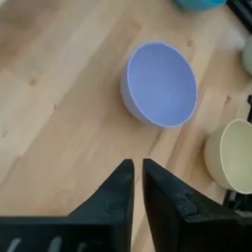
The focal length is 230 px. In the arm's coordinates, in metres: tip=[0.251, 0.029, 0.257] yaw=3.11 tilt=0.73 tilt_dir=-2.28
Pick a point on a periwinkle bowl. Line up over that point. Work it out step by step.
Periwinkle bowl: pixel (160, 83)
Spot straight below the gripper: (39, 171)
Error right in the picture ~ 0.211 m
Error up in the picture ~ 0.170 m
Picture right, in the arm's axes = (cos(yaw), sin(yaw)) = (cos(3.11), sin(3.11)) = (-1.000, 0.032)
Picture up, in the arm's axes = (-sin(yaw), cos(yaw)) = (-0.032, -1.000)
Move = error right * picture right + error up * picture up = 0.211 * (-1.000, 0.032) + 0.170 * (-0.032, -1.000) = (-0.216, -0.163) m
New position = tip + move = (0.251, 0.029) + (-0.216, -0.163) = (0.035, -0.134) m
Length of the move = sqrt((-0.216)**2 + (-0.163)**2) = 0.271 m
Lined up already (within 0.02 m)? 0.271 >= 0.02, so no
